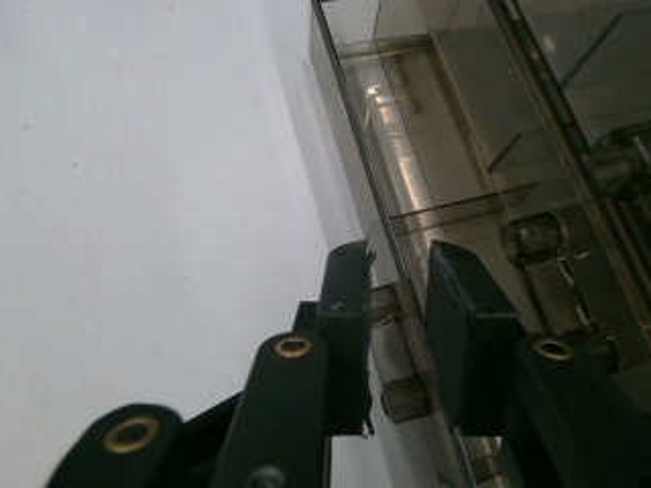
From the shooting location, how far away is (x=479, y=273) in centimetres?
8.0

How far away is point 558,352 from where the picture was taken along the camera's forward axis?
0.202 feet

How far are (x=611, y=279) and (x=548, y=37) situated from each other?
48 mm

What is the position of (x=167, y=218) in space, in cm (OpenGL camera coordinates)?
(-5.1, 0.8, -14.8)

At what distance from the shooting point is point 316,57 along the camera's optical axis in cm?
16.6

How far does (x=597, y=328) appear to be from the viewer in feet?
0.276

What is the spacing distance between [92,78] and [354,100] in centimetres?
9.6

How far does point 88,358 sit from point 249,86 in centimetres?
10.6

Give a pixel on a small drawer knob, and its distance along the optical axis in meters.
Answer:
(391, 303), 0.101 meters

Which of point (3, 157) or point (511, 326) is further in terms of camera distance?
point (3, 157)

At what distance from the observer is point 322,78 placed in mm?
164

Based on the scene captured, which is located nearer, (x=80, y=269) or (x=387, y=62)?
(x=80, y=269)

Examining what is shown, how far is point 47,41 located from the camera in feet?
0.557

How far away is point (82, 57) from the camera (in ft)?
0.551

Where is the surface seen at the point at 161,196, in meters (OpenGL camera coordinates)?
(-0.054, 0.016, -0.150)

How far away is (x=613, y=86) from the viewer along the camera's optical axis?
7.0 centimetres

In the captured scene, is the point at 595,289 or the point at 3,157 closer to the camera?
the point at 595,289

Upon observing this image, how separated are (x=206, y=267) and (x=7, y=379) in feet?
0.204
